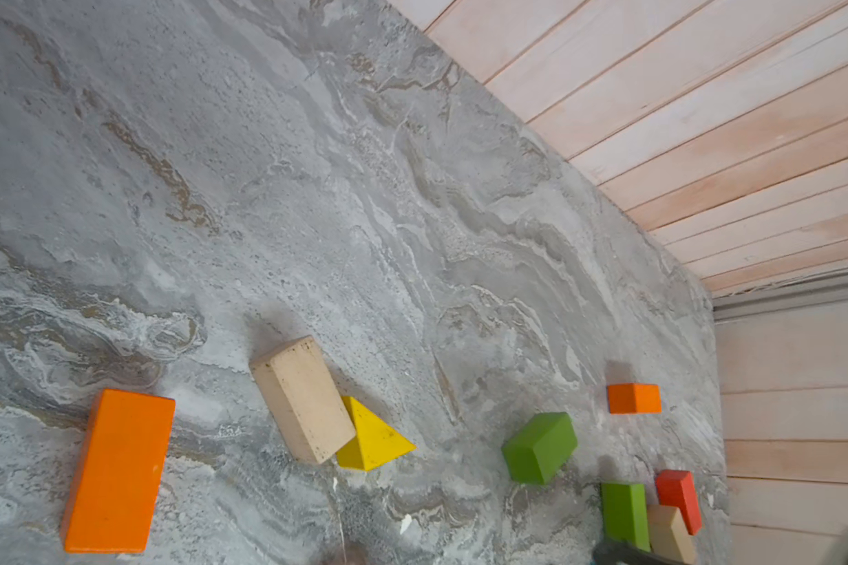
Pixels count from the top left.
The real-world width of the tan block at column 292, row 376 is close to 4 centimetres.
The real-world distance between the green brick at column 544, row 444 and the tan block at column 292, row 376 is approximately 22 centimetres.
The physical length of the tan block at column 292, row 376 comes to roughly 6 centimetres.
